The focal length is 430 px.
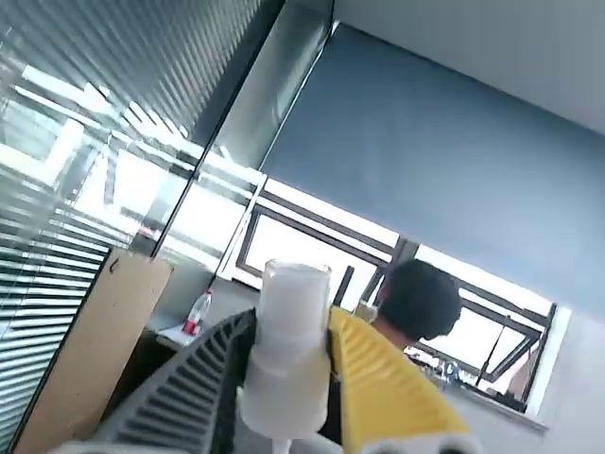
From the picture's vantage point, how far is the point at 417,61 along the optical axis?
4.766 feet

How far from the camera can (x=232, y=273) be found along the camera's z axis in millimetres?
2057

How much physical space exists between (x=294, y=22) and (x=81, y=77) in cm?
71.0

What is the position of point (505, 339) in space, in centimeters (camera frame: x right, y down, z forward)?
(99.8, 54.7, 212.5)

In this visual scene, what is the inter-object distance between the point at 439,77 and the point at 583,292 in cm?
85.5

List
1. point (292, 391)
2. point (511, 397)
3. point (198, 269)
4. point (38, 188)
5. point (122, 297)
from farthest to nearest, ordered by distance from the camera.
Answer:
point (511, 397) → point (198, 269) → point (122, 297) → point (38, 188) → point (292, 391)

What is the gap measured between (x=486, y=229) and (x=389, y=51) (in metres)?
0.682

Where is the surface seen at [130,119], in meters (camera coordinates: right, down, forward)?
(-0.283, -0.178, 0.701)

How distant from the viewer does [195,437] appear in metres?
0.077

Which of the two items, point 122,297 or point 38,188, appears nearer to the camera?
point 38,188

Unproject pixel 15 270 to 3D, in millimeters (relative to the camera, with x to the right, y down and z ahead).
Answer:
(-416, 61, 618)

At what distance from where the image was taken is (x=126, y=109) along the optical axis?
0.679 m

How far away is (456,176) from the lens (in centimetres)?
142.7

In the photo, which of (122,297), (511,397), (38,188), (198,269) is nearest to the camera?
(38,188)

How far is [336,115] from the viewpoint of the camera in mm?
1459

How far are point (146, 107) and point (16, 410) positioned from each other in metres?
0.598

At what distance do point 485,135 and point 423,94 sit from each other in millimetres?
247

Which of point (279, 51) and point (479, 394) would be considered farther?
point (479, 394)

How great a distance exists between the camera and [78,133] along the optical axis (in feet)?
2.001

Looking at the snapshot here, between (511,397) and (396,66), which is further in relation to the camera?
(511,397)

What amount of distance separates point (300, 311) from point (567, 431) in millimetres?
2557

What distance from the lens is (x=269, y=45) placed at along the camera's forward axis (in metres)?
1.070

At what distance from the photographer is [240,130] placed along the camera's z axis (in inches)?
44.35
